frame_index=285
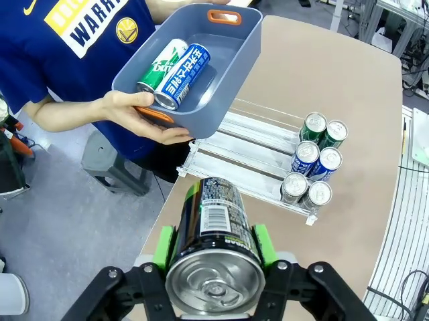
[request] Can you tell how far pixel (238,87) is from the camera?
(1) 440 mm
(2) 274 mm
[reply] (1) 440 mm
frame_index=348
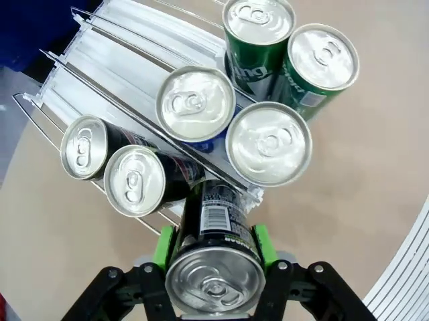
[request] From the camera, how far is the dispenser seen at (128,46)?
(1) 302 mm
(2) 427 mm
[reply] (1) 302 mm
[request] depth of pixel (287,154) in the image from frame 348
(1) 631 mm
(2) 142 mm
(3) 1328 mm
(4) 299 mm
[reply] (2) 142 mm
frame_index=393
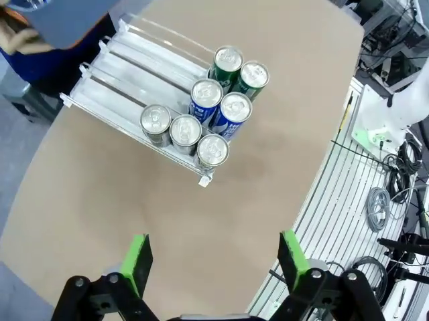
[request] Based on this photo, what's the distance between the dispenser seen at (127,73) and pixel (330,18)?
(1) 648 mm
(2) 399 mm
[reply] (1) 648 mm
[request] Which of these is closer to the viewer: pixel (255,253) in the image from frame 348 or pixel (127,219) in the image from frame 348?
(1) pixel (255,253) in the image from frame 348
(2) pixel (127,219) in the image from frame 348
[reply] (1) pixel (255,253) in the image from frame 348
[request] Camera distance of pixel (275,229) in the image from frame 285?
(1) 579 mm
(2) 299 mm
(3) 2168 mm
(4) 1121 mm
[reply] (1) 579 mm
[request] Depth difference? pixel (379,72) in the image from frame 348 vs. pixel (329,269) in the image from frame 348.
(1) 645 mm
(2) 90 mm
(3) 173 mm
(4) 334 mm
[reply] (3) 173 mm
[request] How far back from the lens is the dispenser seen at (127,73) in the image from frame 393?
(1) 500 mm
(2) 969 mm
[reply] (1) 500 mm
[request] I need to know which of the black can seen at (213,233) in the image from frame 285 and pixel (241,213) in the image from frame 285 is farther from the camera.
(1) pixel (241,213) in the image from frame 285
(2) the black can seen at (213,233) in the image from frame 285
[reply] (1) pixel (241,213) in the image from frame 285
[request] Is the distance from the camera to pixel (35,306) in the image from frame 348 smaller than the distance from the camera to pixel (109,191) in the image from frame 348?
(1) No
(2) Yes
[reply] (1) No
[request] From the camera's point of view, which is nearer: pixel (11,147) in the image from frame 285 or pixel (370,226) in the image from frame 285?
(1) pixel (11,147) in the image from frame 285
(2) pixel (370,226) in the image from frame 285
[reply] (2) pixel (370,226) in the image from frame 285
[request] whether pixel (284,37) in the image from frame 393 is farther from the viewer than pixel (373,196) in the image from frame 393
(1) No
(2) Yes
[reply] (1) No
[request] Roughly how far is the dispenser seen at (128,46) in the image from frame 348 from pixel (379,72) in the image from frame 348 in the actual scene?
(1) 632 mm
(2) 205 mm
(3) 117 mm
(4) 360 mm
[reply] (4) 360 mm
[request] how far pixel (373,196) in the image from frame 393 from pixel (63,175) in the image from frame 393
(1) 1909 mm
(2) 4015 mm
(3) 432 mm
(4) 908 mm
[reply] (4) 908 mm
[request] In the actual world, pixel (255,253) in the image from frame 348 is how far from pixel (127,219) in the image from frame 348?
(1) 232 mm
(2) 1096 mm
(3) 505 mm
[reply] (1) 232 mm
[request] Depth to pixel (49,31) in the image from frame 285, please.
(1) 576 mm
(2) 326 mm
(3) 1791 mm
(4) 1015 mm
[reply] (2) 326 mm
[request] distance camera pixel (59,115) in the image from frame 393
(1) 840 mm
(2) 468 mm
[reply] (2) 468 mm
